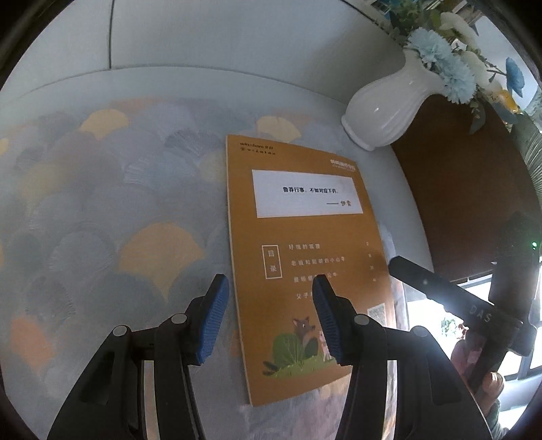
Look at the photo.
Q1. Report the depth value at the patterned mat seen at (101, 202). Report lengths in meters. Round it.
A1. around 0.12 m

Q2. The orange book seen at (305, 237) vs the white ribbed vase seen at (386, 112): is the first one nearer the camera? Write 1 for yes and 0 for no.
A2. 1

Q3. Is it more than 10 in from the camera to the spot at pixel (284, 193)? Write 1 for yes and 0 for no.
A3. 0

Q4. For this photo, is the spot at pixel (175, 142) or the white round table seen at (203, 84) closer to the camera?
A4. the spot at pixel (175, 142)

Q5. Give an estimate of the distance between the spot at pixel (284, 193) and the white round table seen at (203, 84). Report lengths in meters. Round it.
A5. around 0.17 m

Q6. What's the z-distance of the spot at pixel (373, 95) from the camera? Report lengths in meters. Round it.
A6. around 0.22 m

